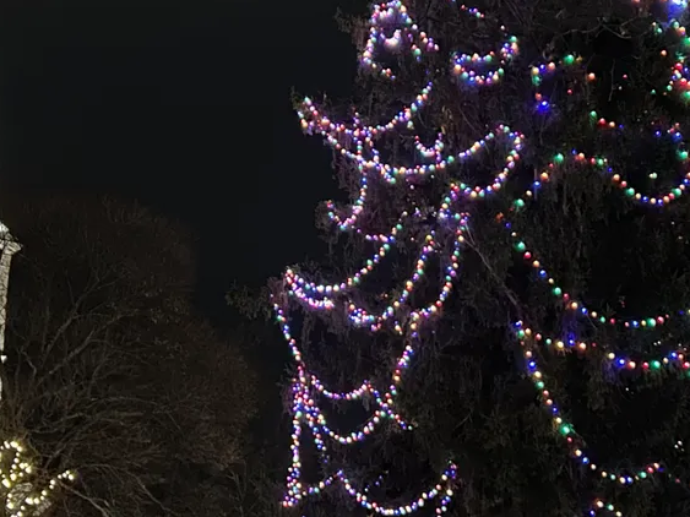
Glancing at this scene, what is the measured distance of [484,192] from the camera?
22510 millimetres

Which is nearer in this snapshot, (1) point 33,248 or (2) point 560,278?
(2) point 560,278

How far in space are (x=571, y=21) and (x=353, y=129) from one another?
14.1ft

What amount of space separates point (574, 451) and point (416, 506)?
2878 mm

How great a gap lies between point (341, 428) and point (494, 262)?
3.99 meters

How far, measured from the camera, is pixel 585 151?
875 inches

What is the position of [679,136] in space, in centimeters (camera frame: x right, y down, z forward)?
(519, -189, 2279)

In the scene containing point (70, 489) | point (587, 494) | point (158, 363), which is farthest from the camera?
point (158, 363)

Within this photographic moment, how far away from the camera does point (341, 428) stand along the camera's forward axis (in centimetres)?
2398

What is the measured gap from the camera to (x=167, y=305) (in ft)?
138

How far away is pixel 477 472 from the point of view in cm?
2171

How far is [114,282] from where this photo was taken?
39362mm

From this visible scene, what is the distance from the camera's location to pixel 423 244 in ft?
77.2

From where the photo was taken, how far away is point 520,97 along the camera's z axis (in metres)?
22.8

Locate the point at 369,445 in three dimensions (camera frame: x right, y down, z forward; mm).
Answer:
(391, 2974, 23356)

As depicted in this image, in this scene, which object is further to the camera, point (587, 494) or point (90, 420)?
point (90, 420)

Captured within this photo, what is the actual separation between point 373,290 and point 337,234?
1252 millimetres

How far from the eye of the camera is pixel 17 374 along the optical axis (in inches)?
1479

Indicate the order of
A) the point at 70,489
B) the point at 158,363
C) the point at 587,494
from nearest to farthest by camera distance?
the point at 587,494 < the point at 70,489 < the point at 158,363

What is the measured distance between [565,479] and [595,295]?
2.87 metres

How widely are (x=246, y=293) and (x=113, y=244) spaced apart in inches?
647

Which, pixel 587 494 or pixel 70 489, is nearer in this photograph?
pixel 587 494

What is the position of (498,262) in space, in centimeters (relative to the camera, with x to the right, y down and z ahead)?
(231, 7, 2212)
